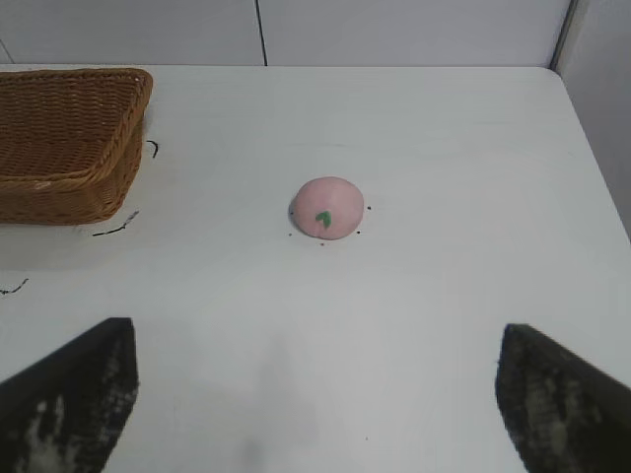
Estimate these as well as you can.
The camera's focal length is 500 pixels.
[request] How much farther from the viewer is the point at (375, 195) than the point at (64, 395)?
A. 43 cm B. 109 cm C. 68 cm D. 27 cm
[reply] A. 43 cm
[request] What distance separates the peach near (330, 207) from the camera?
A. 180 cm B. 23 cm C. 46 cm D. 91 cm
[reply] C. 46 cm
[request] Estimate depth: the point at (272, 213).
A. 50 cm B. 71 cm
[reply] A. 50 cm
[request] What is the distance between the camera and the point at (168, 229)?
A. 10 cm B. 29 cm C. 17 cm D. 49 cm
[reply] D. 49 cm
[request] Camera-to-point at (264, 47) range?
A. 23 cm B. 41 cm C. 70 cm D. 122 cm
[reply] C. 70 cm
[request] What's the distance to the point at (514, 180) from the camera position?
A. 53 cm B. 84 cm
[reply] A. 53 cm
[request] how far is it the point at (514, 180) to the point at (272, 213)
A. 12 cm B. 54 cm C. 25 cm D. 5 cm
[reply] C. 25 cm
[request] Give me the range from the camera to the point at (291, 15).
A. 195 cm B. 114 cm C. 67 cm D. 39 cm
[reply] C. 67 cm
